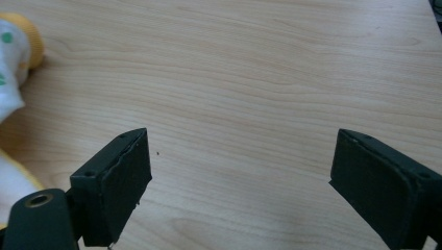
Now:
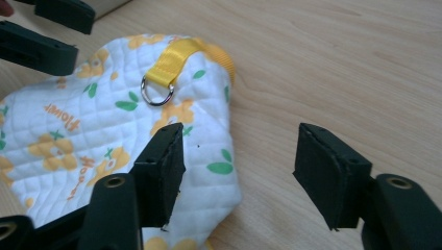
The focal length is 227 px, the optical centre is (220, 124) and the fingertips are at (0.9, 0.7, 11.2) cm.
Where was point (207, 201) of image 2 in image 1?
out of view
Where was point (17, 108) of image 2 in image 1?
out of view
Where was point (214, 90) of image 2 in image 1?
out of view
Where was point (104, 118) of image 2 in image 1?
out of view
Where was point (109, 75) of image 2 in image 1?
out of view
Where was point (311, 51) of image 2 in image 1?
[129, 15]
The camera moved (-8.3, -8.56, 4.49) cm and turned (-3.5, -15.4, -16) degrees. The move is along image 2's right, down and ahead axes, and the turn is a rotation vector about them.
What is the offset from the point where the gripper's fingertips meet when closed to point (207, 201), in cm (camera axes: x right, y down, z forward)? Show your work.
In image 1: out of view, so can't triangulate
Depth ≈ 10.9 cm
Right of the camera = (x - centre x) * depth / focal length = (207 - 220) * 10.9 / 227 = -0.6 cm
Down from the camera = (y - centre y) * depth / focal length = (201 - 124) * 10.9 / 227 = 3.7 cm
From the fingertips = (right, down, depth) - fingertips = (-0.6, 3.7, 10.9) - (0.9, 0.7, 11.2) = (-1.5, 3.0, -0.3) cm
Would closing now pinch that exact spot? no
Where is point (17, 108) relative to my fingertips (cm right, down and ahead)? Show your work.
In image 1: out of view, so can't triangulate
Depth ≈ 15.4 cm
Right of the camera = (x - centre x) * depth / focal length = (17 - 220) * 15.4 / 227 = -13.8 cm
Down from the camera = (y - centre y) * depth / focal length = (108 - 124) * 15.4 / 227 = -1.1 cm
From the fingertips = (right, down, depth) - fingertips = (-13.8, -1.1, 15.4) - (0.9, 0.7, 11.2) = (-14.7, -1.8, 4.2) cm
Would closing now pinch that exact spot? no
